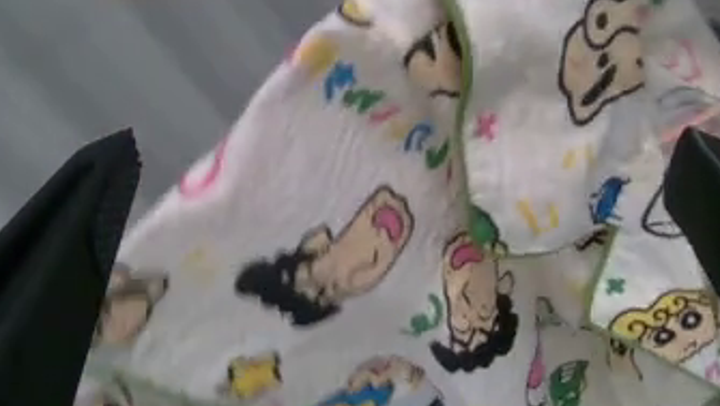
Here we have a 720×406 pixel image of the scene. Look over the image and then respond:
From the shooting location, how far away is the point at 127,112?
4.231 feet

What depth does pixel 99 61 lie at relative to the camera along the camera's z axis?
1.22 meters

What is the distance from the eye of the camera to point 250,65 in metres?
1.40

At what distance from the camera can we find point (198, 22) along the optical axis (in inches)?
51.34

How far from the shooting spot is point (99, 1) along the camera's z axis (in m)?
1.18

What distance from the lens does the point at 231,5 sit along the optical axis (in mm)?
1321

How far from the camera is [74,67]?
1.20 m
